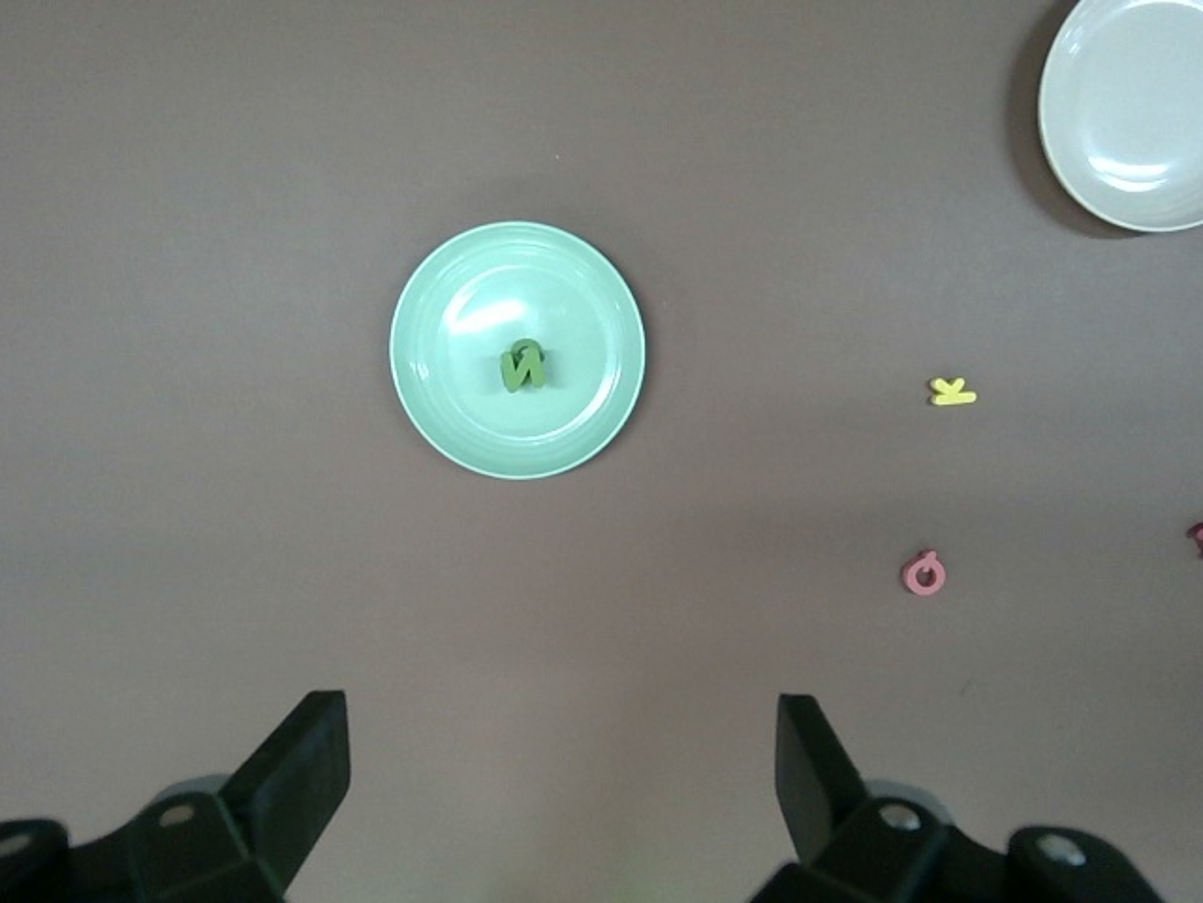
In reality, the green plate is 0.198 m wide.
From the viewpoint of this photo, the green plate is 0.588 m away.
